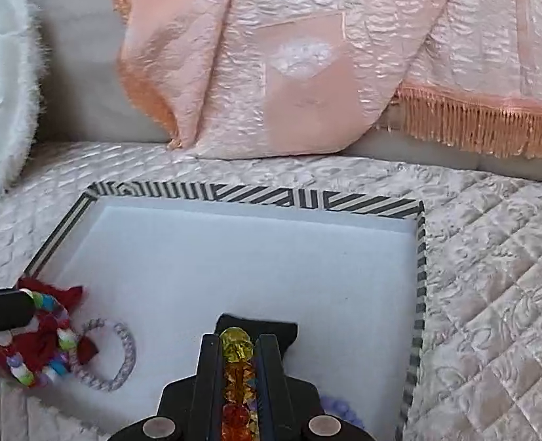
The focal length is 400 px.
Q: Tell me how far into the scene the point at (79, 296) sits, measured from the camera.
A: 0.319 meters
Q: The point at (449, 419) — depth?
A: 0.217 meters
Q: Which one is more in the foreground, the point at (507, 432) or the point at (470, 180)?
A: The point at (507, 432)
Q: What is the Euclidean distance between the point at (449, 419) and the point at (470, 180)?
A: 0.238 meters
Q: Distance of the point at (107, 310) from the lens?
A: 0.319 meters
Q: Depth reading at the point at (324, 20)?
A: 0.331 meters
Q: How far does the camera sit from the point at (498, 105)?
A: 0.305 meters
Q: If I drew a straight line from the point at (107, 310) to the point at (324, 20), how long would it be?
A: 0.318 meters
